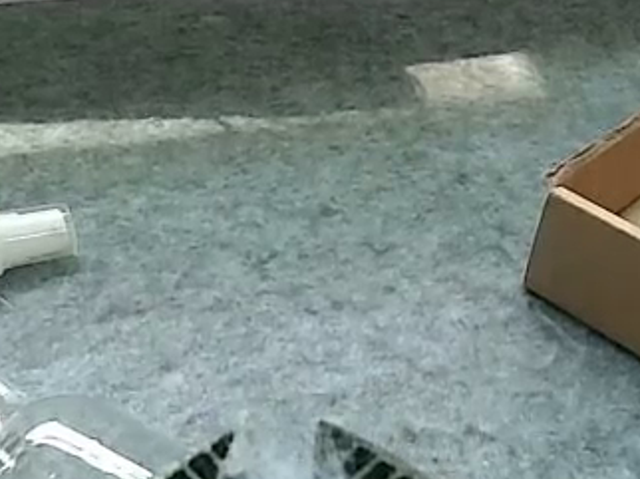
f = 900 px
Quick one: the surface at 499,38 nearer the lens than the surface at 591,432? (Y/N) -> N.
Which has the lower depth value, the surface at 480,225 or the surface at 366,16? -> The surface at 480,225.
depth from camera for the surface at 458,448 -> 25.0 cm.
how much farther is the surface at 452,167 compared to the surface at 38,249 -> 7.0 cm.
